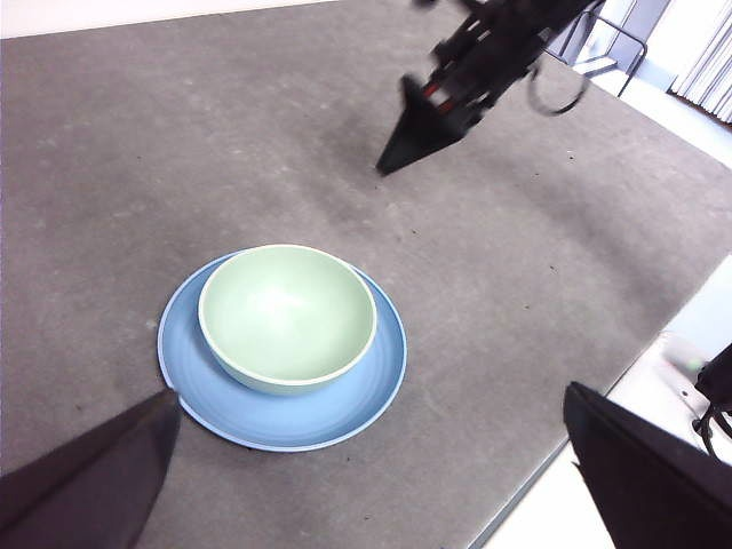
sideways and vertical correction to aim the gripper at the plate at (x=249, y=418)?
left 9.6 centimetres, then down 16.9 centimetres
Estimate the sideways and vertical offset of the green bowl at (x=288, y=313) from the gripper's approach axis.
left 7.9 centimetres, then down 12.7 centimetres
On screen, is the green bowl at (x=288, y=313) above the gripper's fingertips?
yes
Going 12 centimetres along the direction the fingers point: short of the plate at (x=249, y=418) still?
yes
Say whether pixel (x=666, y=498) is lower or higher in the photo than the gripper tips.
lower
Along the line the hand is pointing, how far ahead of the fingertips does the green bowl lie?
about 32.4 centimetres
